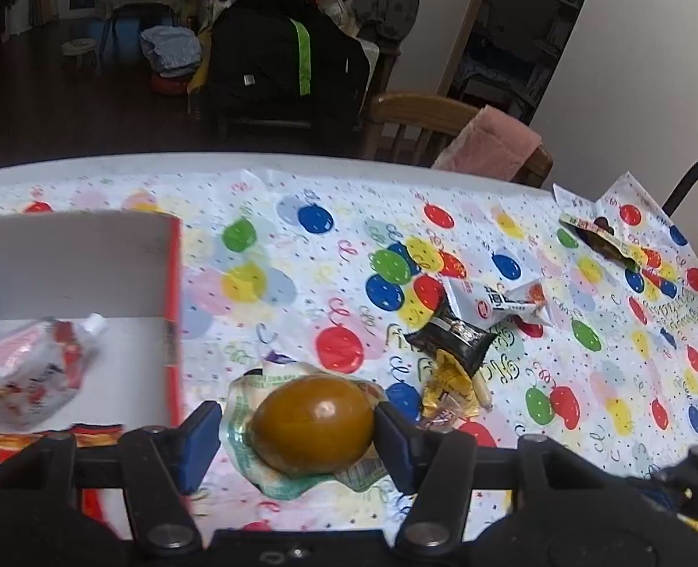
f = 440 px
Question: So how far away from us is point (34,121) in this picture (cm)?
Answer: 173.4 cm

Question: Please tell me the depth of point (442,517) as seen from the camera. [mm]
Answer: 62 mm

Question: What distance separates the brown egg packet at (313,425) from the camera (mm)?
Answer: 128 mm

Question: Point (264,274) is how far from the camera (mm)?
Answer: 404 mm

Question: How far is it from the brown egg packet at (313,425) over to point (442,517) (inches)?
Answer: 2.8 in

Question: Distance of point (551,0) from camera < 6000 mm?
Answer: yes

